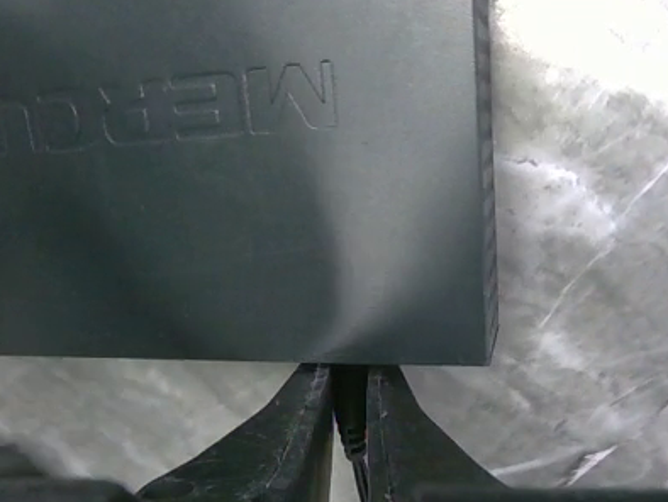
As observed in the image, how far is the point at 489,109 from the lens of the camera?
0.13m

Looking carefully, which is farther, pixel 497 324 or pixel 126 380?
pixel 126 380

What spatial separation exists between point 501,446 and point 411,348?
0.137 ft

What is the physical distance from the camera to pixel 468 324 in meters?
0.12

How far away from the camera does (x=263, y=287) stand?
0.12 m

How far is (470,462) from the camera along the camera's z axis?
0.08m

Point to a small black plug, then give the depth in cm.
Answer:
(351, 396), 12.8 cm

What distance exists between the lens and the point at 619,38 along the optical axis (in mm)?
122

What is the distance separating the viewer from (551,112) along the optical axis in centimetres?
12.8

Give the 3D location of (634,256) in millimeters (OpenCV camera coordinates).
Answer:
(60, 1, 129)

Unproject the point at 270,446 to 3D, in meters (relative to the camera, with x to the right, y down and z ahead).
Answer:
(-0.009, 0.027, 0.090)

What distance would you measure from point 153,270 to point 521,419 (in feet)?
0.27

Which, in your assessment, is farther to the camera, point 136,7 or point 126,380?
point 126,380

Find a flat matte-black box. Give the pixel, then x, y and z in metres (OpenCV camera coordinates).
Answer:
(158, 121), at (-0.032, -0.023, 0.124)

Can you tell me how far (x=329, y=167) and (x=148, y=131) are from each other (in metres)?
0.04

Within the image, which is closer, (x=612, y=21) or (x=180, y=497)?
(x=180, y=497)

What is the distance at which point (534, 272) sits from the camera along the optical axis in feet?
0.44

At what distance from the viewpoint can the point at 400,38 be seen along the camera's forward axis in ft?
0.36
